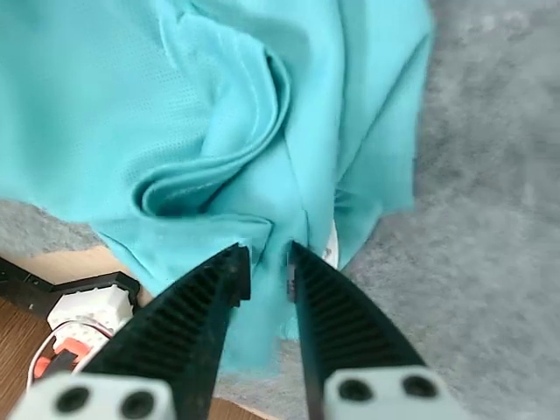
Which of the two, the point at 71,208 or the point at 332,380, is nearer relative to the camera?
the point at 332,380

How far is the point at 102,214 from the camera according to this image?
0.156 meters

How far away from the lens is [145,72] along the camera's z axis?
0.445 ft

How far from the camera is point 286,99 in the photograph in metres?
0.120

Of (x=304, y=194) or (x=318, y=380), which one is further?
(x=304, y=194)

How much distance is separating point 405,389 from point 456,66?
0.100 m

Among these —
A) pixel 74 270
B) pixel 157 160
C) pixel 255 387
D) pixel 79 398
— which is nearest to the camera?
pixel 79 398

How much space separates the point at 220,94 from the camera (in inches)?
5.14

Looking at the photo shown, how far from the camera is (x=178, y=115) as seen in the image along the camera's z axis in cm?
14.2

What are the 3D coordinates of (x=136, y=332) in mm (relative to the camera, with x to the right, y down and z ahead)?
(-32, 30, 92)

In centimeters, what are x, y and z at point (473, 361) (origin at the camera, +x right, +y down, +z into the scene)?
(11.2, 8.9, 22.6)

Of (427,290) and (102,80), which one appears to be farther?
(427,290)

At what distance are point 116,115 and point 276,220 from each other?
2.73 inches

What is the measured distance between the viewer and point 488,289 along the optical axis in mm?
188

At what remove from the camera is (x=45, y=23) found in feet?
0.439

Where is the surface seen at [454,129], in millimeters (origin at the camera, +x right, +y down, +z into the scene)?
(63, -26, 141)

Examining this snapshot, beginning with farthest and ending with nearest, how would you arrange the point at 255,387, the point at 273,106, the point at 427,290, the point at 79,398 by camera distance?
the point at 255,387 > the point at 427,290 > the point at 273,106 > the point at 79,398

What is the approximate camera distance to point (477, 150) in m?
0.144

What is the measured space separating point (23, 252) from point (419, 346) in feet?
0.784

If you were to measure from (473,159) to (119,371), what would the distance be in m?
0.134

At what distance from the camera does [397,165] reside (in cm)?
13.8

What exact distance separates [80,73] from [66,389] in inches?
4.27

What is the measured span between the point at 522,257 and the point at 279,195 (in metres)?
0.114
